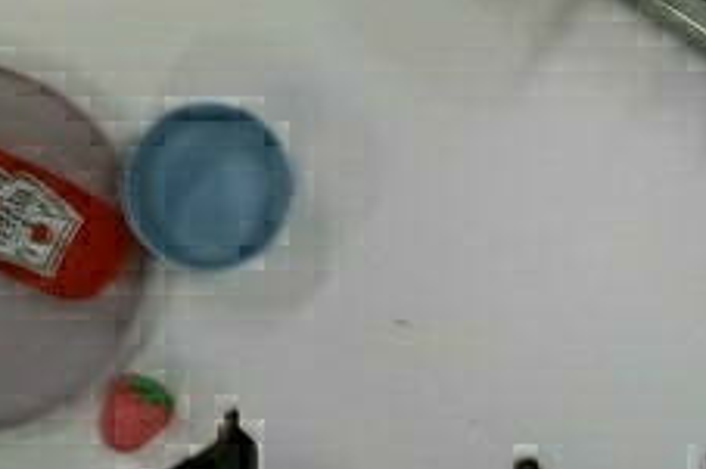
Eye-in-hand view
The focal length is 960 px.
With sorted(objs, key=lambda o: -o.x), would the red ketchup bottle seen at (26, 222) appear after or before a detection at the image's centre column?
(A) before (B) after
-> (B)
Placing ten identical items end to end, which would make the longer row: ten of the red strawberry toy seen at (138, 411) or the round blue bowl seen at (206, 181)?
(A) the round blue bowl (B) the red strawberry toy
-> (A)
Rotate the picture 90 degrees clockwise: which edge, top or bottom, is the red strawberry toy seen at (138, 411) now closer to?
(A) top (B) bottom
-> (A)
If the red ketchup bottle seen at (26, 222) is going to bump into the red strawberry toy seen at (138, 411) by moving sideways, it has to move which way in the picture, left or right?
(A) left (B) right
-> (B)
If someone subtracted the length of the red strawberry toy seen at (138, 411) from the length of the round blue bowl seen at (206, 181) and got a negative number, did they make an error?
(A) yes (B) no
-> (A)
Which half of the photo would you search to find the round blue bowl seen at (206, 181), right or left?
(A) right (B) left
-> (B)
